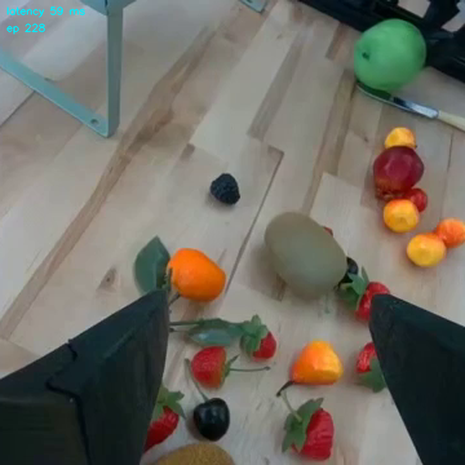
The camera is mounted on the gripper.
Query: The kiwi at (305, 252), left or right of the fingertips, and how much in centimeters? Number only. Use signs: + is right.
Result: 4
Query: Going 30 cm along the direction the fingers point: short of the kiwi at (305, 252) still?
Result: No.
